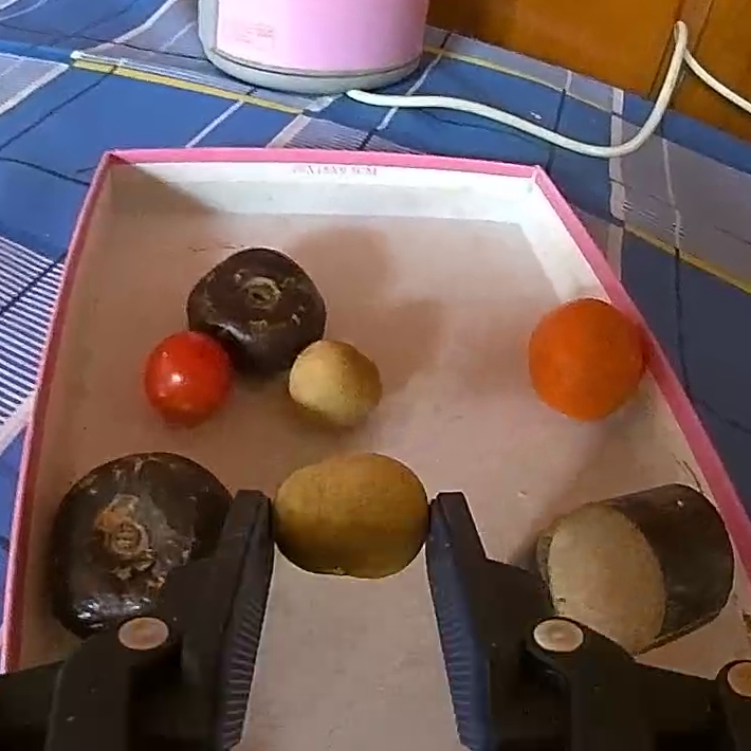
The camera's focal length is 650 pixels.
the red tomato width estimate: 3 cm
